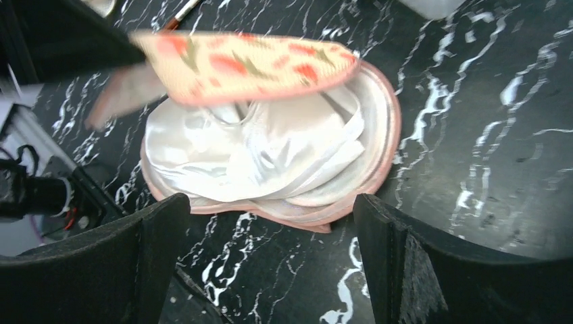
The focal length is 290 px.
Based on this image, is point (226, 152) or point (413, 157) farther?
point (226, 152)

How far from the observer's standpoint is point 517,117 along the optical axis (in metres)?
0.245

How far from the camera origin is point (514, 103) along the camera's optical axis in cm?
24.8

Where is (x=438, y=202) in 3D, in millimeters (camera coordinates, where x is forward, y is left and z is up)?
(260, -135, -33)

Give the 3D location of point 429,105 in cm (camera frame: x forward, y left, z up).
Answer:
(27.7, -13.5, 5.6)

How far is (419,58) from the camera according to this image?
288 mm

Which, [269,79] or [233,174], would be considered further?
[233,174]

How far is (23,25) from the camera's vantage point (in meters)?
0.174

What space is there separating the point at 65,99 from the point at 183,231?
0.590m

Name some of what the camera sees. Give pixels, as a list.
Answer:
- white bra [263,152]

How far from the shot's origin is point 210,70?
199 millimetres

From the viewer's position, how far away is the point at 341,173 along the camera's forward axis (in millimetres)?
264

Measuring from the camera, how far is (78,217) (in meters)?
0.474

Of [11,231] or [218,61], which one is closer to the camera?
[218,61]

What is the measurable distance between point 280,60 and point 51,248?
179mm

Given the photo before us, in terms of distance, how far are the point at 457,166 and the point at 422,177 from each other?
0.098 feet

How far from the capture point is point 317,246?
0.984ft

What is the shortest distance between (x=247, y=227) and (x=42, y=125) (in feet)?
1.741
